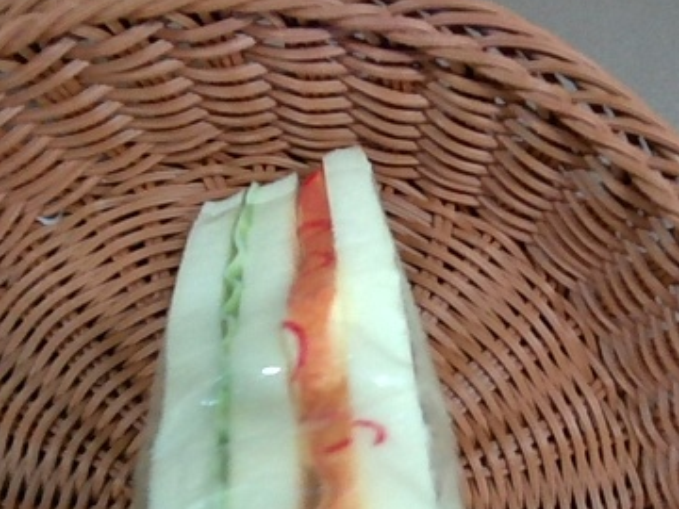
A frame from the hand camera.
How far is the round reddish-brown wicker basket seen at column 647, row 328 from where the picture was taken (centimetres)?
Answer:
18.6
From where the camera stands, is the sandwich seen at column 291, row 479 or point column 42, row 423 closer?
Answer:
sandwich seen at column 291, row 479
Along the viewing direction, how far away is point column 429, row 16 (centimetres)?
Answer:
17.2
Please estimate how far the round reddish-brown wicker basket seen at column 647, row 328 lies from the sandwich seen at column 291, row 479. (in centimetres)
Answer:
11.5
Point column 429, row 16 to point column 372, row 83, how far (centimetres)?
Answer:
2.3
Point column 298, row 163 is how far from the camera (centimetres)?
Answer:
20.9
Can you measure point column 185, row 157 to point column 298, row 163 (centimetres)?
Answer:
3.1
